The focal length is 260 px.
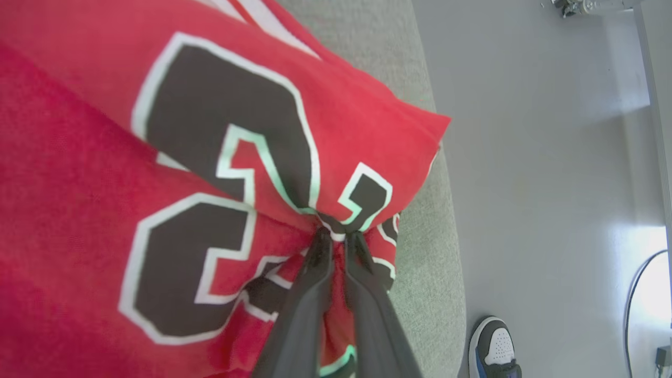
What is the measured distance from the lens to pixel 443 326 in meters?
0.172

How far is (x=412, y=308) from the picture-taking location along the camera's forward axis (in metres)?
0.161
